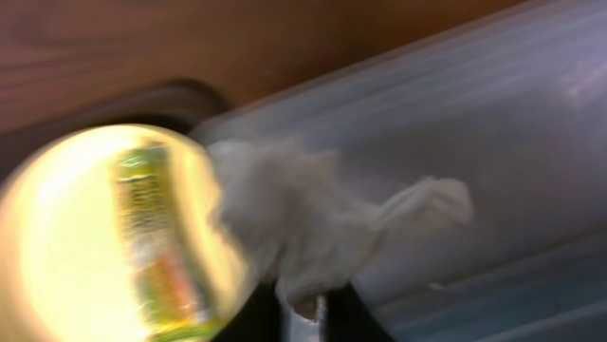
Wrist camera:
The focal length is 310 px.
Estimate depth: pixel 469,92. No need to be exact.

22cm.

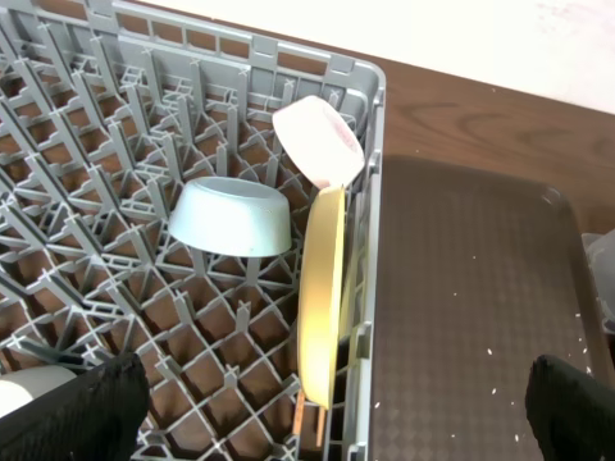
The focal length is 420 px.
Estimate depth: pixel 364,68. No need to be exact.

50cm.

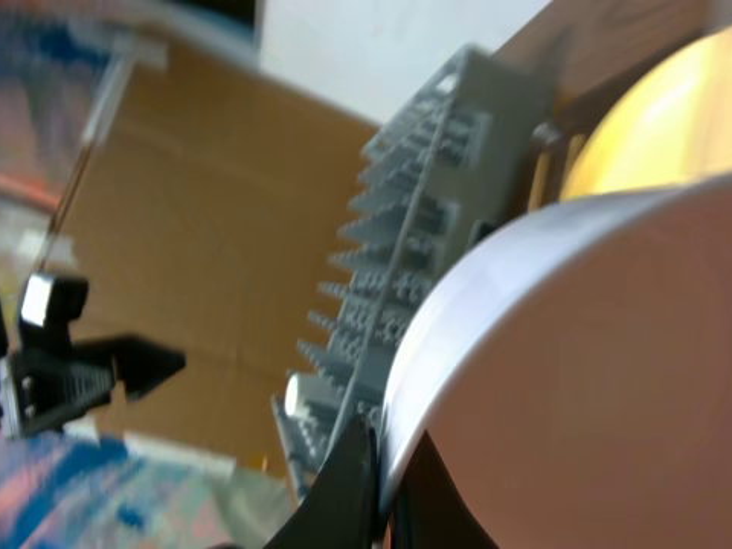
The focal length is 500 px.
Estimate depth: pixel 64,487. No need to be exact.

104cm.

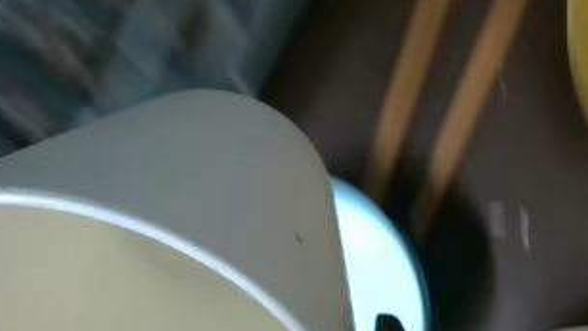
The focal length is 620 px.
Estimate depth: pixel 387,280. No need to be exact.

28cm.

